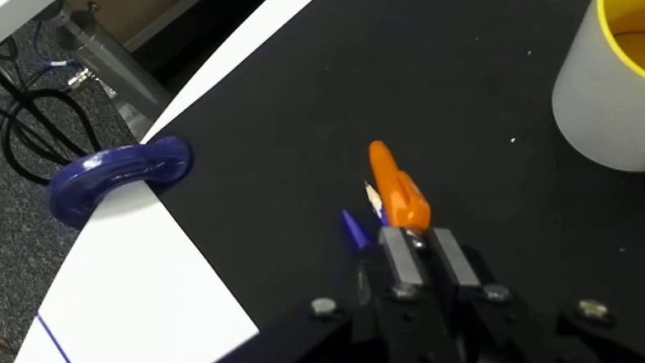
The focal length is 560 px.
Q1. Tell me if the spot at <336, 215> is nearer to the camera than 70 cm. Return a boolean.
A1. true

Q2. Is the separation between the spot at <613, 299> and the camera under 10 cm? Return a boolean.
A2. false

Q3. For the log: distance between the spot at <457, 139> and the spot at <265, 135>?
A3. Estimated: 11.6 cm.

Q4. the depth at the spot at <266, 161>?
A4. I'd say 34.7 cm.

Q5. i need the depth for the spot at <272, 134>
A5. Roughly 35.2 cm.

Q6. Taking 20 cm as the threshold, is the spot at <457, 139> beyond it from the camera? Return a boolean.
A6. true

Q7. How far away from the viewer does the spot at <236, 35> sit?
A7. Its depth is about 38.0 cm.

